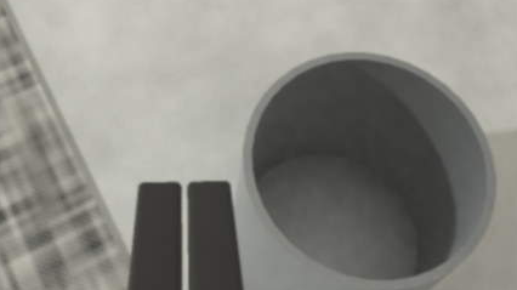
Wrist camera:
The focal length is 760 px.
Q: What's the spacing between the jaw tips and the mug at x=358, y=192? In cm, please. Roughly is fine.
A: 21 cm
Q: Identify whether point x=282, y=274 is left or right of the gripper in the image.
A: right
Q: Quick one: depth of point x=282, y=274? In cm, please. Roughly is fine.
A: 25 cm
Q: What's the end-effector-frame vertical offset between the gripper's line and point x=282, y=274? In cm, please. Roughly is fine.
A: down 8 cm
